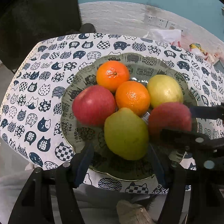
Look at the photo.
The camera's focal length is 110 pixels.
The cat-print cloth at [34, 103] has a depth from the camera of 9.1 inches.
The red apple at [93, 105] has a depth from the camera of 5.9 inches.
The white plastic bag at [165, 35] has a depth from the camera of 19.6 inches.
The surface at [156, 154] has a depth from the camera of 3.4 inches.
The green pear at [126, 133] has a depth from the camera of 5.1 inches.
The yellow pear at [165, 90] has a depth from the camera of 6.1 inches.
